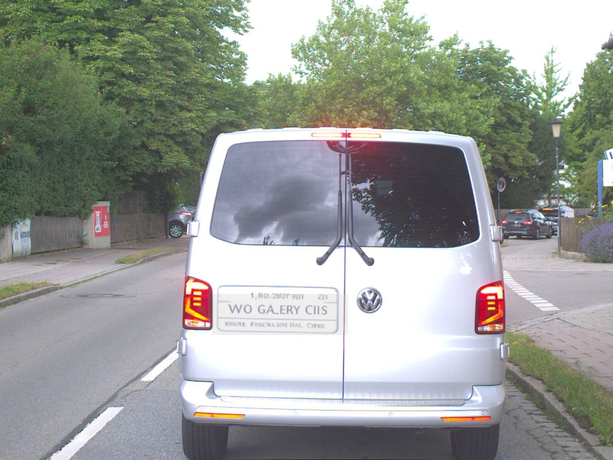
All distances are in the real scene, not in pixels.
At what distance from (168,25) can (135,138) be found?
4048mm

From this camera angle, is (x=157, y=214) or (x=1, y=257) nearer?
(x=1, y=257)

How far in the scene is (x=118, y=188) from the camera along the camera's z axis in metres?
44.4

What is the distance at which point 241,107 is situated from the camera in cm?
4752

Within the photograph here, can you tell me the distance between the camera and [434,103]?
77.2 meters

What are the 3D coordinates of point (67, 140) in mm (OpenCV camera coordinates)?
(-6430, -2399, 35406)

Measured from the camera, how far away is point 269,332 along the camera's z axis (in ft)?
22.9

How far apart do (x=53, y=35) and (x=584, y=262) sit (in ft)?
57.7

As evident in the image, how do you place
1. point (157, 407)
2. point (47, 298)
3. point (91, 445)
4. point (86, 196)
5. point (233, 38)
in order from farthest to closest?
point (233, 38) → point (86, 196) → point (47, 298) → point (157, 407) → point (91, 445)

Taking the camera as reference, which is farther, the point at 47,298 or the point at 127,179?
the point at 127,179

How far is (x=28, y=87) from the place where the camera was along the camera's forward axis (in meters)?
32.4

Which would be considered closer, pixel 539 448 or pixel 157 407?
pixel 539 448

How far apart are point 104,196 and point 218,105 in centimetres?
593

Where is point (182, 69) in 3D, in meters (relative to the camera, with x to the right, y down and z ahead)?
(-4.40, -5.64, 46.48)

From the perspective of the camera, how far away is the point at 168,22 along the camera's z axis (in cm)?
4843

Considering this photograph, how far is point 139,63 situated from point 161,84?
1.00 m

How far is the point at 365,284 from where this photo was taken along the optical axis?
6.98m

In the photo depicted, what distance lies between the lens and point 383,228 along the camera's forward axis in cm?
699

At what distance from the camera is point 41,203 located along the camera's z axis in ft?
115

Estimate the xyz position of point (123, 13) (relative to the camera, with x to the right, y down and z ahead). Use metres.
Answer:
(-6.34, -7.43, 45.49)

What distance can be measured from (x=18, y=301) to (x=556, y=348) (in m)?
9.54

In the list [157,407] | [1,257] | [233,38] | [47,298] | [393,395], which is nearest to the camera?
[393,395]

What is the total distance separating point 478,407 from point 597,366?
208 inches
